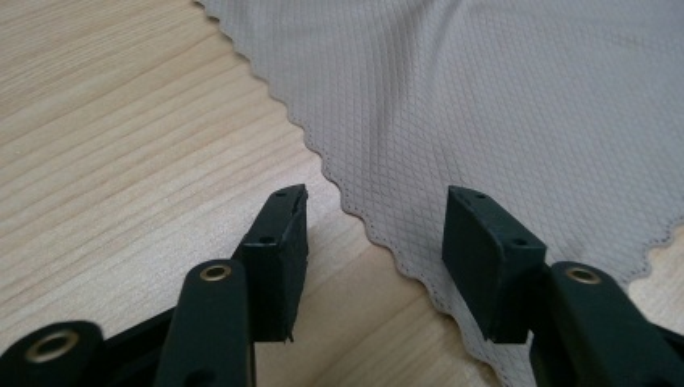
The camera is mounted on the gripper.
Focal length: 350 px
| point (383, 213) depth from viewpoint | 11.6 cm |
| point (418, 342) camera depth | 9.9 cm |
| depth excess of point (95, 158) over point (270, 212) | 4.1 cm |
